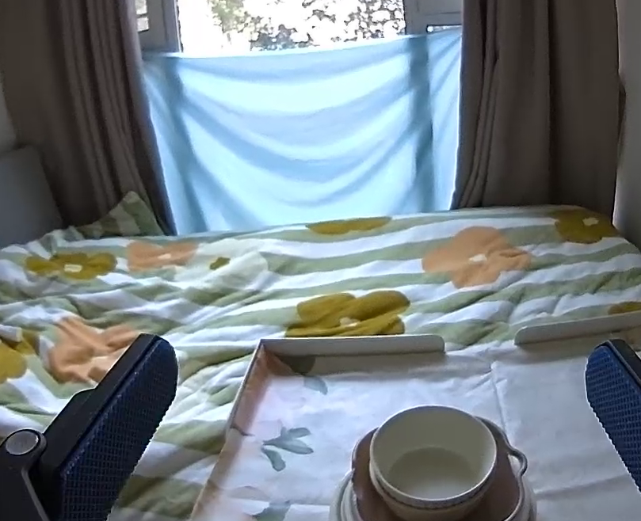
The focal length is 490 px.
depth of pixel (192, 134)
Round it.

1.70 m.

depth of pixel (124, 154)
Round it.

1.64 m.

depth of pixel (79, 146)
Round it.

1.61 m.

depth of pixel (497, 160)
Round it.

1.46 m.

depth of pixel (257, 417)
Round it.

0.60 m.

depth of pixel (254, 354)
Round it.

0.66 m.

